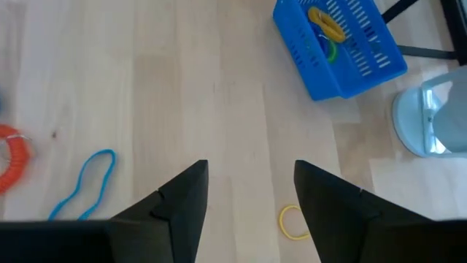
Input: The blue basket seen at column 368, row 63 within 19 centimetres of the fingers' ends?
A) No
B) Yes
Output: A)
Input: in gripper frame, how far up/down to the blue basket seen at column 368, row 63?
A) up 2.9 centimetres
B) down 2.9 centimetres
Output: A)
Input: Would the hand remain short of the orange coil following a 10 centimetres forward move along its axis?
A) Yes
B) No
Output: B)
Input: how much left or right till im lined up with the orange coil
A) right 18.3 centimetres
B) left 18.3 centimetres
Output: B)
